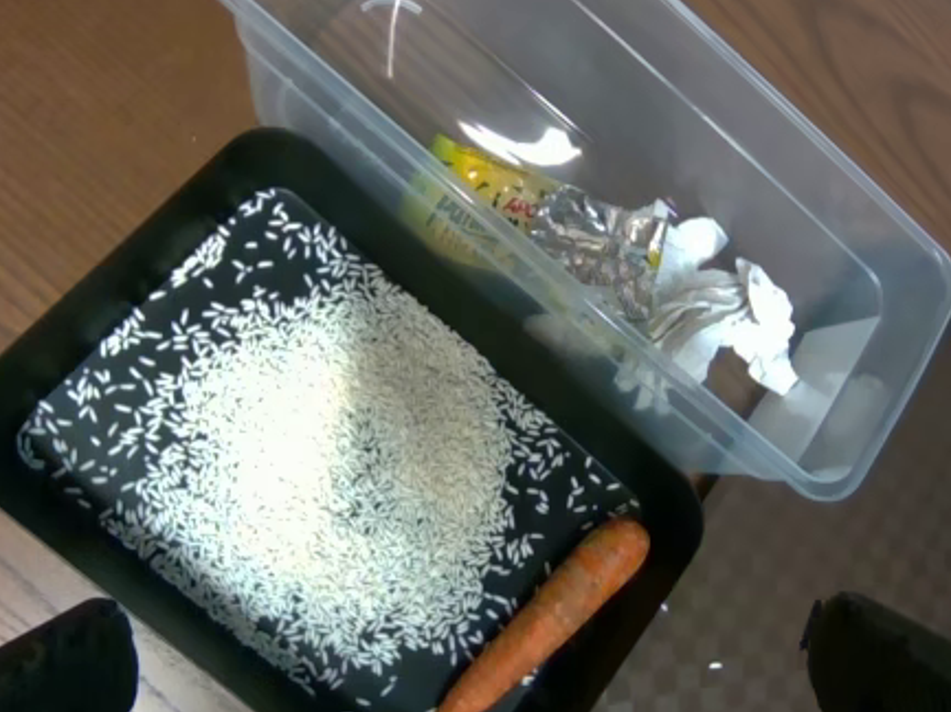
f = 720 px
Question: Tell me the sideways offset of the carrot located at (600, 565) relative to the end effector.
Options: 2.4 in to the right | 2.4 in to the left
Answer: 2.4 in to the right

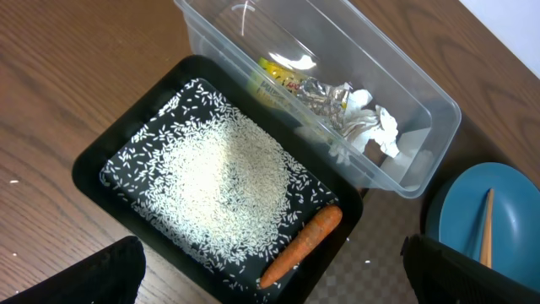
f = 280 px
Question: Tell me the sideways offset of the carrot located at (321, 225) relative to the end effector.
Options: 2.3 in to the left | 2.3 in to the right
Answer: 2.3 in to the right

